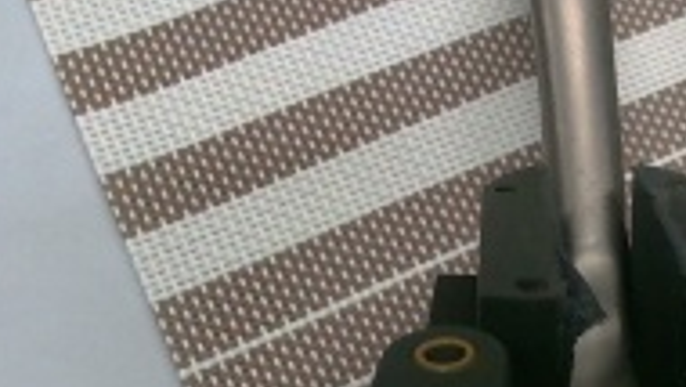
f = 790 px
Looking through the camera, the metal utensil handle seen at (575,23) is about 0.120m away.
Looking through the camera, pixel (41,327) is about 0.137m away.
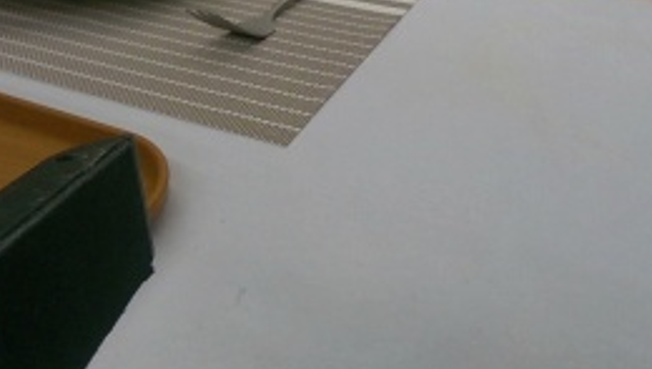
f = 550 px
Looking through the camera, the fork seen at (252,26) is about 0.319m away.
Looking through the camera, pixel (236,23) is about 0.306m away.
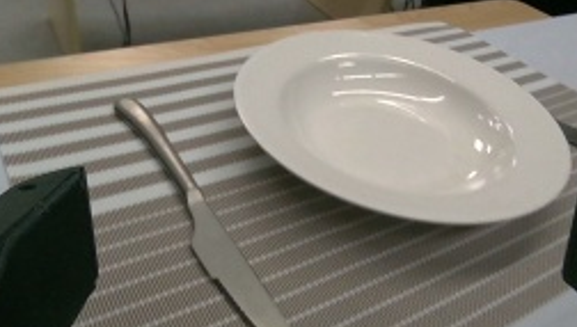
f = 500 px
Looking through the camera, pixel (28,12) is about 1.982m away.
Looking through the camera, the knife seen at (216,243) is about 0.255m away.
